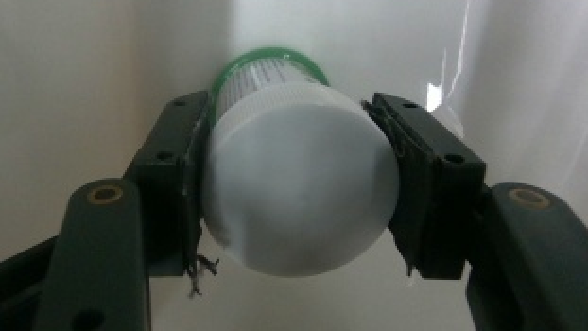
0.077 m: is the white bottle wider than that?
nope
